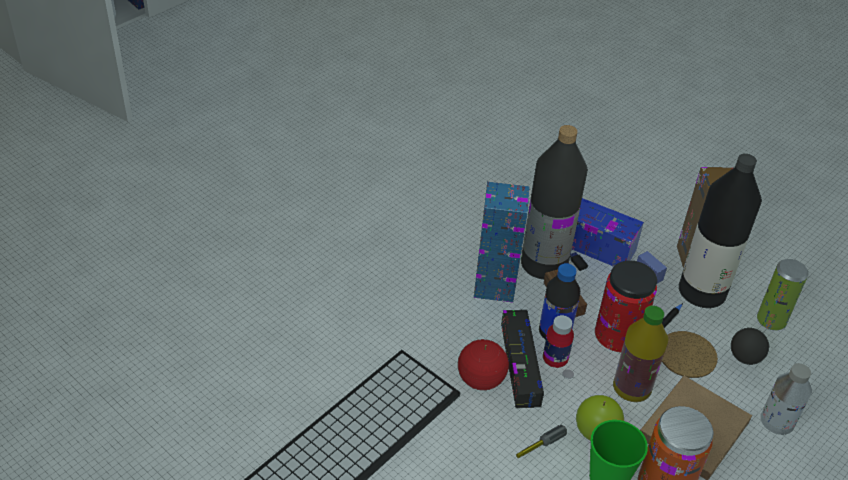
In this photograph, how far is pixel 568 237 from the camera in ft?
6.106

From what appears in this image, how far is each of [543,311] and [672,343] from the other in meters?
0.235

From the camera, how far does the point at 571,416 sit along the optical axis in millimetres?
1709

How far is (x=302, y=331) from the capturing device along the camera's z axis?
1.809 meters

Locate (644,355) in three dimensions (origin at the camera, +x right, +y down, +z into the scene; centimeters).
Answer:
(34.4, 18.0, 165.2)

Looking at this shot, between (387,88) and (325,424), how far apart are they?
907 millimetres

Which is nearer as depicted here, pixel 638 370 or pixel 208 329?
pixel 638 370

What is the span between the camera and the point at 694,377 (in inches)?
69.92

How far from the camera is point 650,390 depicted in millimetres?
1727

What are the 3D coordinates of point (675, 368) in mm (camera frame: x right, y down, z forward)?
(424, 217, 1785)

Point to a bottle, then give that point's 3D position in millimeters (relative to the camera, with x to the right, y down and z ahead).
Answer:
(558, 342), at (221, 168, 1735)

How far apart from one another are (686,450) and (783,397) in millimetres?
252

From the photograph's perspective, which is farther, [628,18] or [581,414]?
[628,18]

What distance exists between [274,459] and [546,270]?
0.608 metres

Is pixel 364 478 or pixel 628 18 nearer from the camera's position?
pixel 364 478

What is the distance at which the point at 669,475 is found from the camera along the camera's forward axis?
153.4 centimetres

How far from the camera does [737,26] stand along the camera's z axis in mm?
2560

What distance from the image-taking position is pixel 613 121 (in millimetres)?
2269
